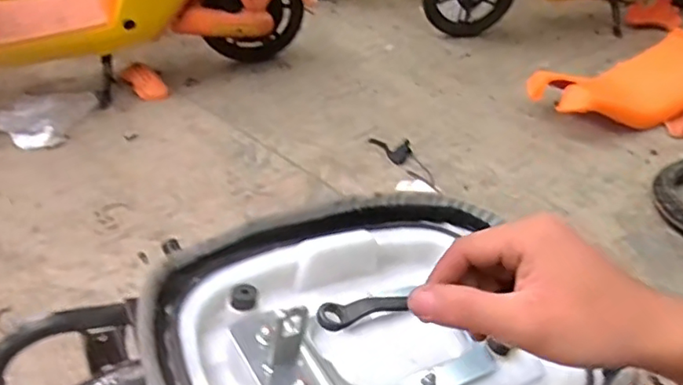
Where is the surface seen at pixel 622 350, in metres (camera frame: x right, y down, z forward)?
(0.135, 0.076, 0.272)

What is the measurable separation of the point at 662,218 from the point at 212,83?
141.1 cm

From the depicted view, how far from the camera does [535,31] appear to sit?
213.0cm

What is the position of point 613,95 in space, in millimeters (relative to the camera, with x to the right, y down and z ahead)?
(773, -276, 1620)

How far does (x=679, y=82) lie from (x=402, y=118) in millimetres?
777

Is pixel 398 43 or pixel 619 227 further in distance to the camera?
pixel 398 43

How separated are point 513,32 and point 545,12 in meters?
0.164

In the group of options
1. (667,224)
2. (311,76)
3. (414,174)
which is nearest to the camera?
(667,224)

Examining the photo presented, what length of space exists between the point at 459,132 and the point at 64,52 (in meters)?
1.172

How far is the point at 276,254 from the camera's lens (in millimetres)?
479

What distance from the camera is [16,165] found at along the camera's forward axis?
1608mm

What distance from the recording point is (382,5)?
2.376 m

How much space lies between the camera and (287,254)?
48.2 centimetres

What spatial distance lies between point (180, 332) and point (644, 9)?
2239mm

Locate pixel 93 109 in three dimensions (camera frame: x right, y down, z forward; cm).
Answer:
(-74.7, -25.1, 183.2)

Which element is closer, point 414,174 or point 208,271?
point 208,271

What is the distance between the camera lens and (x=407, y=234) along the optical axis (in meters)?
0.552

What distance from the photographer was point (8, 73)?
6.754 feet

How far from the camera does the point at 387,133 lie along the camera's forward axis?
66.47 inches

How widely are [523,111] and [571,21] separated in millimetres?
526

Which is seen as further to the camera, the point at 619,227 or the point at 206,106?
the point at 206,106

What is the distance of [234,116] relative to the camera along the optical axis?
1.798m

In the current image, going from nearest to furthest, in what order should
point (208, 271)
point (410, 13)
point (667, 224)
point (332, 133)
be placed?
point (208, 271)
point (667, 224)
point (332, 133)
point (410, 13)
